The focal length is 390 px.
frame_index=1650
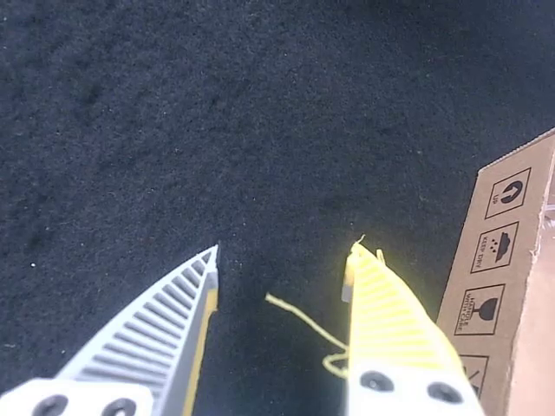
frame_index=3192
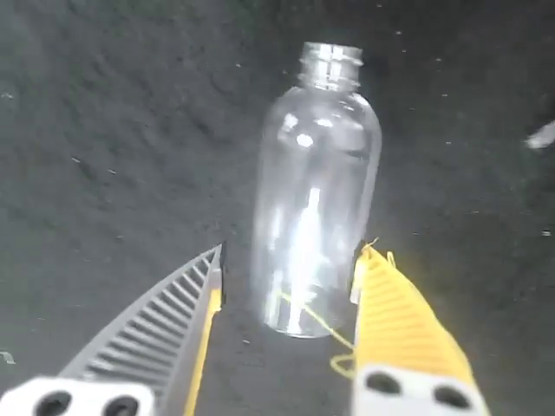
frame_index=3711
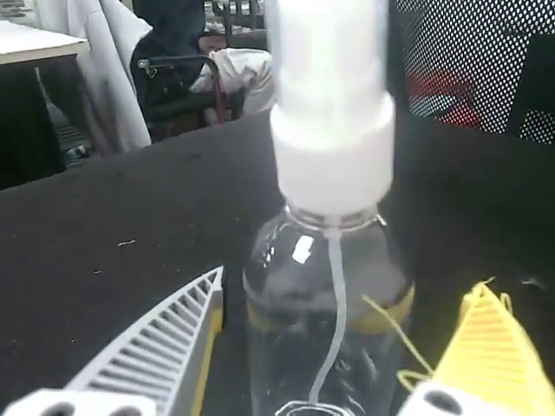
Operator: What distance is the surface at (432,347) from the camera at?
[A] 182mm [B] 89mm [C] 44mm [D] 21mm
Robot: [A] 182mm
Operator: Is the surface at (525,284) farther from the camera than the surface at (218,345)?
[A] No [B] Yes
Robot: [B] Yes
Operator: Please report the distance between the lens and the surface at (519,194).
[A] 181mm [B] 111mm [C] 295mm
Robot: [C] 295mm
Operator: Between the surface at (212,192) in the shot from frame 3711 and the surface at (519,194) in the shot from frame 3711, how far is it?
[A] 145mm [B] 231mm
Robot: [B] 231mm
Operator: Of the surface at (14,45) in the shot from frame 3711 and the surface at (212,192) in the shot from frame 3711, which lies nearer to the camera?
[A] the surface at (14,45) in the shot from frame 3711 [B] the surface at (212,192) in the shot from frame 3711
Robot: [B] the surface at (212,192) in the shot from frame 3711
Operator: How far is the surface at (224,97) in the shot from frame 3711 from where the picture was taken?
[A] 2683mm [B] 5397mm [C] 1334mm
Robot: [C] 1334mm
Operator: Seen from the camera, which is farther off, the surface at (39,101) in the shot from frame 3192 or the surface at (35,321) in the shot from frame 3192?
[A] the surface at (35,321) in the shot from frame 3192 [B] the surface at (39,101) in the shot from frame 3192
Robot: [A] the surface at (35,321) in the shot from frame 3192
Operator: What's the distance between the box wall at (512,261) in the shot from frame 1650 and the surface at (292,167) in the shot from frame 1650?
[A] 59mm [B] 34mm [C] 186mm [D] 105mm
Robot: [D] 105mm
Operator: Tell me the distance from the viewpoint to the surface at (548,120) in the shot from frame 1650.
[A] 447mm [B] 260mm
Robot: [B] 260mm
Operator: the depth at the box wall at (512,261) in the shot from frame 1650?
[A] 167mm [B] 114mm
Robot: [A] 167mm
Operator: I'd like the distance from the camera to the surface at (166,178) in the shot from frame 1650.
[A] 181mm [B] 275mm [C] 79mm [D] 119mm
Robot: [A] 181mm
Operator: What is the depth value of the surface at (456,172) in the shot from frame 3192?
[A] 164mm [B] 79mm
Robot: [A] 164mm
